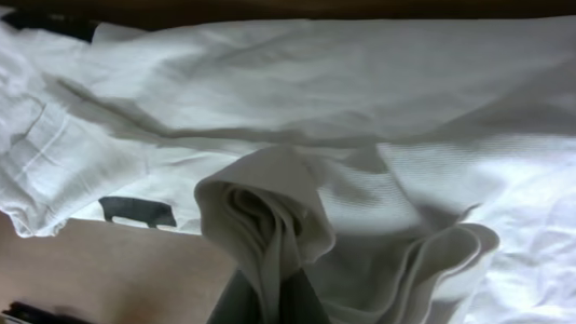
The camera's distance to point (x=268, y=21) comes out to 7.5 inches.
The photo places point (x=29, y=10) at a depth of 9.4 inches.
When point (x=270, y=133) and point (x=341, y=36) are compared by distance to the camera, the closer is point (x=341, y=36).
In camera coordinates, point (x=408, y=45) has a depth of 6.8 inches.
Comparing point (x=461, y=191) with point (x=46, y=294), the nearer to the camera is point (x=461, y=191).
